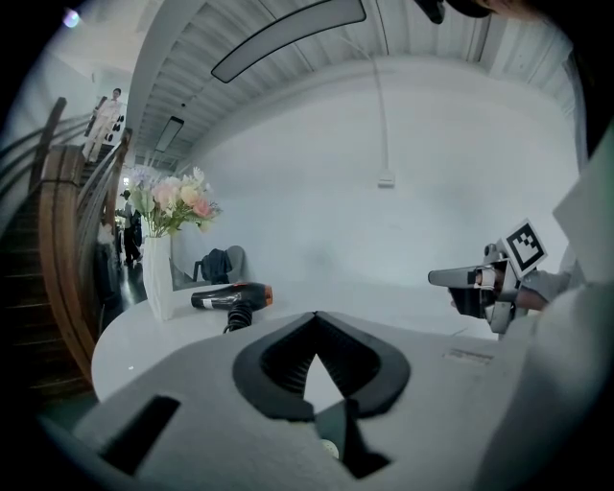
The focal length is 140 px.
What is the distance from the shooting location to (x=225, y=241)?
141.2 centimetres

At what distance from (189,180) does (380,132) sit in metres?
1.002

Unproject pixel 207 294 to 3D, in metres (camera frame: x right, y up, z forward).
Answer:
(-0.283, -0.142, 0.344)

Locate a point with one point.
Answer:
(316, 315)

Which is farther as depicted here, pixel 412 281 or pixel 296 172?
pixel 296 172

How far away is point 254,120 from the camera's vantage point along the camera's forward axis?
1.210 m

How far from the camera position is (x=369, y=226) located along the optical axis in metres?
0.780

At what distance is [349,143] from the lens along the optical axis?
2.634ft

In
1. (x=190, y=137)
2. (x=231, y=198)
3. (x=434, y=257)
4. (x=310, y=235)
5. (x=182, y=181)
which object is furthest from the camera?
(x=190, y=137)

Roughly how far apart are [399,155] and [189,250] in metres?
2.856

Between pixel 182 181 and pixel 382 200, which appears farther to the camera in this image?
pixel 382 200

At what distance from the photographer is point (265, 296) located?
1.211 ft

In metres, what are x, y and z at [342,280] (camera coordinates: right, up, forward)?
(0.208, -0.223, 0.862)

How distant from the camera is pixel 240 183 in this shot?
50.63 inches

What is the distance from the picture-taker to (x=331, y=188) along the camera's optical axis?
0.876m

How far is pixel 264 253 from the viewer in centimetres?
115.3

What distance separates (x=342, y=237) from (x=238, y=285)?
0.646 m

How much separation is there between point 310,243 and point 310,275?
221mm
